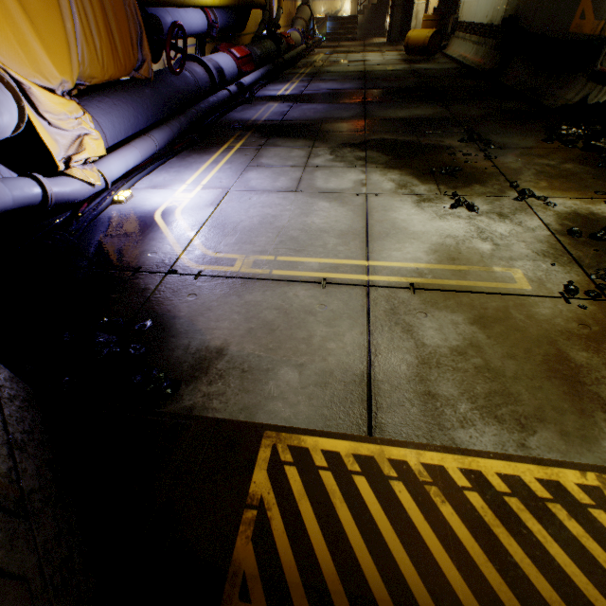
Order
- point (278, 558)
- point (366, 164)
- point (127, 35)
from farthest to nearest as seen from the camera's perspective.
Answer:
point (127, 35), point (366, 164), point (278, 558)

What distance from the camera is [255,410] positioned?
1476mm

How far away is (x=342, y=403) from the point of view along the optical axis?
148 cm

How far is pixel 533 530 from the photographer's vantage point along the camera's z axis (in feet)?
3.49

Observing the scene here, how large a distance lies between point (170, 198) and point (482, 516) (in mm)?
3570

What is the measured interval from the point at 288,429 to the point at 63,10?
4680 millimetres

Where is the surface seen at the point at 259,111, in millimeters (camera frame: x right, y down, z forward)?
(-873, -3883, 6137)

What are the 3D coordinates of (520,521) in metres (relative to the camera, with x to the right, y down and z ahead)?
(0.78, 0.78, 1.09)

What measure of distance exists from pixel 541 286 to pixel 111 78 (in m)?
5.44

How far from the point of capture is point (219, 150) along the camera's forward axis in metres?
4.43

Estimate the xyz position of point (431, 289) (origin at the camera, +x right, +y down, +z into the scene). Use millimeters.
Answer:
(873, -93, 2062)

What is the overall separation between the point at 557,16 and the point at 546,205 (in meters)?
6.39

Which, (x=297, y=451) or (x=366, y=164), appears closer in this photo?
(x=297, y=451)

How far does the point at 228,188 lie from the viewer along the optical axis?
3.40 m

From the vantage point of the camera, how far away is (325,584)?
970 millimetres

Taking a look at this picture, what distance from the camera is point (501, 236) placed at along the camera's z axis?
2.49 m

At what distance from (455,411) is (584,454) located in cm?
50

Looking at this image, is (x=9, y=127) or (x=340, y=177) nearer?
(x=9, y=127)

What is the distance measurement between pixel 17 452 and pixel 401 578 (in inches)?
53.1

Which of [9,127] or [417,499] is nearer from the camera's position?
[417,499]

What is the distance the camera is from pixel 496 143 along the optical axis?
164 inches

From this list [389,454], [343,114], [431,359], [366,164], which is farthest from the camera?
[343,114]

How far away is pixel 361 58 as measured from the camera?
12305mm
